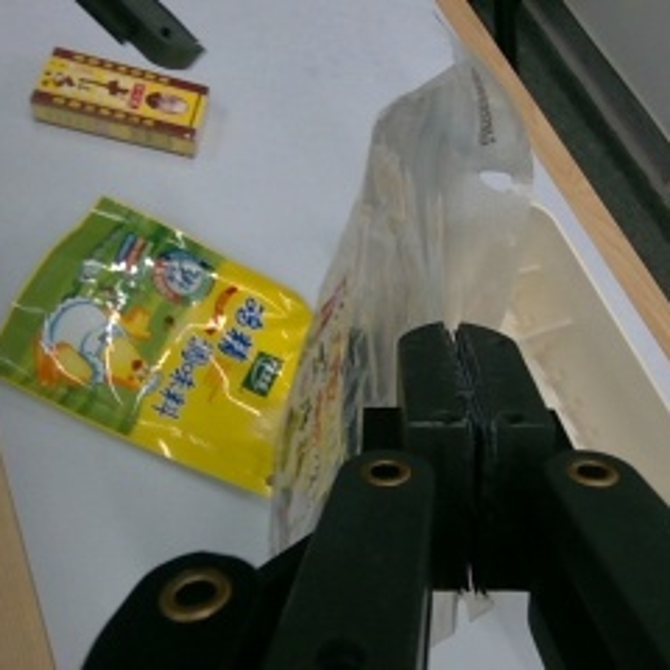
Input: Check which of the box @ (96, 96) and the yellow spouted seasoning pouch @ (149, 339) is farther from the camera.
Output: the box
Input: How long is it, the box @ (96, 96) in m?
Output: 0.119 m
